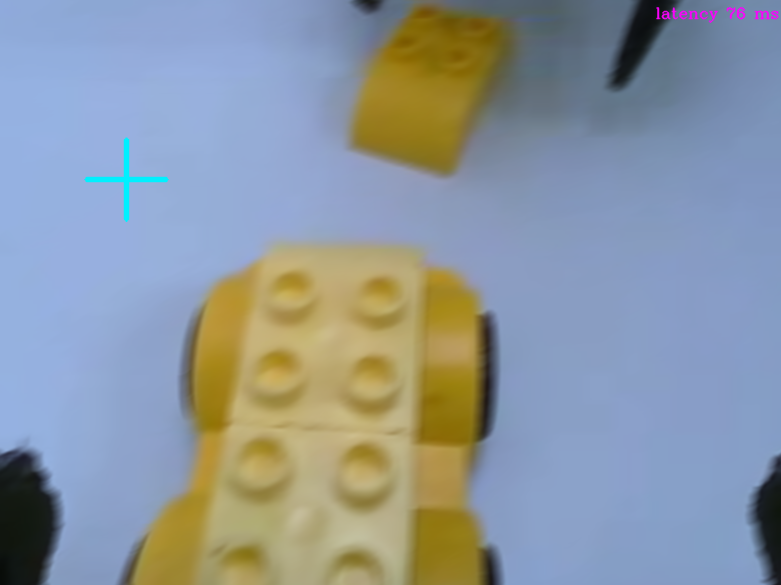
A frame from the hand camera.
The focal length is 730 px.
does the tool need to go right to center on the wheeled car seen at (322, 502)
no
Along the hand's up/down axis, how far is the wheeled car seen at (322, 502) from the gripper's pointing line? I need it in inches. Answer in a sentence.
The gripper's vertical error to the wheeled car seen at (322, 502), expressed in its own frame, is 0.6 inches down.
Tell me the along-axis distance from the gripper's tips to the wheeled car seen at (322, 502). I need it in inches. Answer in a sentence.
Counting only the direction the gripper points, the wheeled car seen at (322, 502) is ahead of the jaw tips by 0.5 inches.
